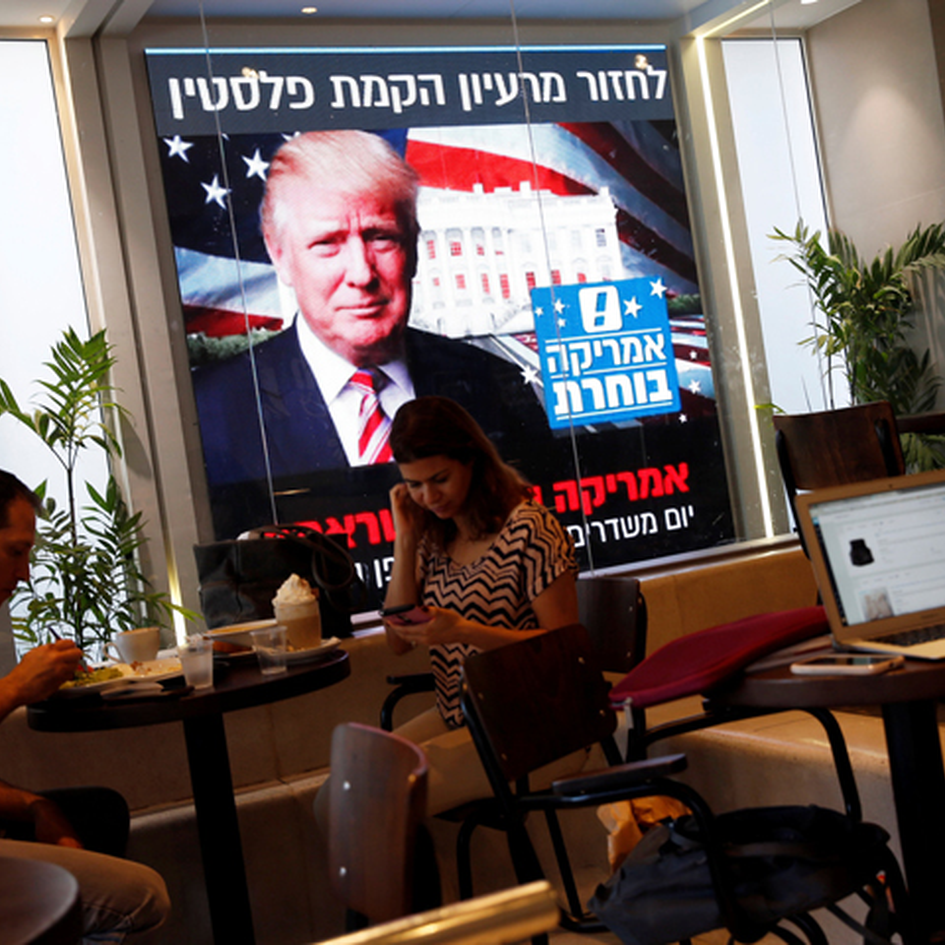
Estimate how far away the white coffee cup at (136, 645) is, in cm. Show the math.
Edge pixels: (113, 644), (160, 644)
Physical size ~ 11.2 cm
Size in the image = 160 - 113 = 47 px
Focal length ~ 1260 px
Depth = focal length * physical size / size in the image = 1260 * 11.2 / 47 = 300.3 cm
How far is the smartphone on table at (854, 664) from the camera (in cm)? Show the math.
Edge pixels: (791, 664), (903, 664)
Physical size ~ 16.3 cm
Size in the image = 903 - 791 = 112 px
Depth = focal length * physical size / size in the image = 1260 * 16.3 / 112 = 183.4 cm
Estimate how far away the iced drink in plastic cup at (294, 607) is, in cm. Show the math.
Edge pixels: (292, 573), (302, 650)
Physical size ~ 18.3 cm
Size in the image = sqrt((302 - 292)**2 + (650 - 573)**2) = 78 px
Depth = focal length * physical size / size in the image = 1260 * 18.3 / 78 = 295.6 cm
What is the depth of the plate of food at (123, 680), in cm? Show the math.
Edge pixels: (60, 687), (182, 667)
Physical size ~ 26.9 cm
Size in the image = sqrt((182 - 60)**2 + (687 - 667)**2) = 124 px
Depth = focal length * physical size / size in the image = 1260 * 26.9 / 124 = 273.3 cm
